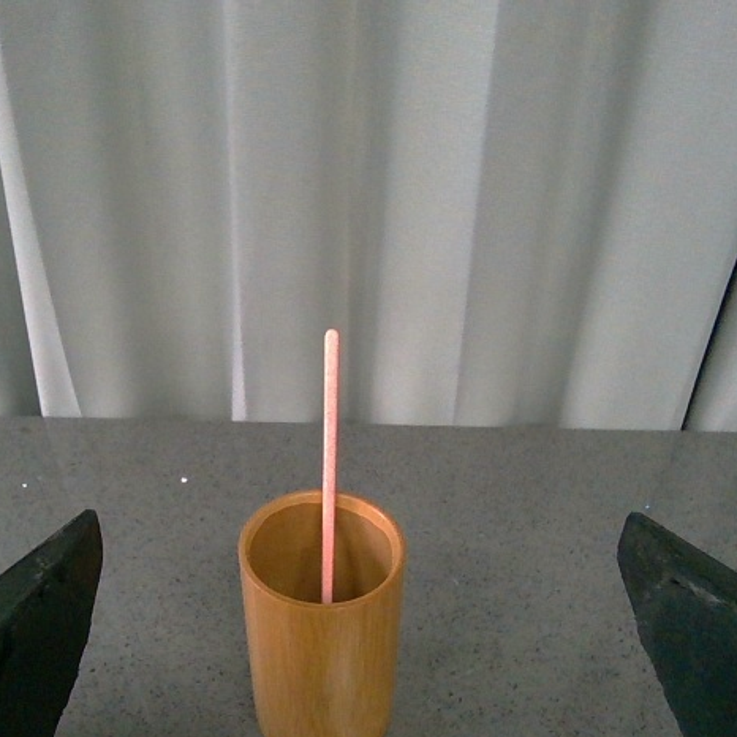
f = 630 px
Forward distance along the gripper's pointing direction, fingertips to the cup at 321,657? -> Approximately 4.6 inches.
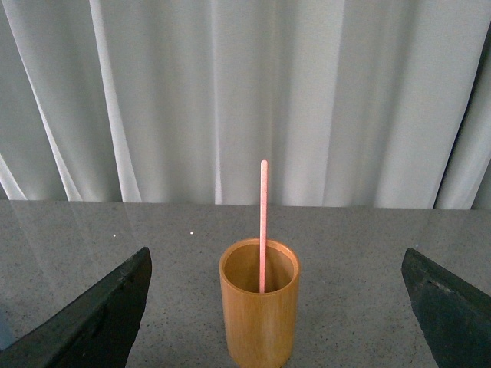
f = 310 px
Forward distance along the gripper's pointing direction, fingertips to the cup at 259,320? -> Approximately 4.6 inches.
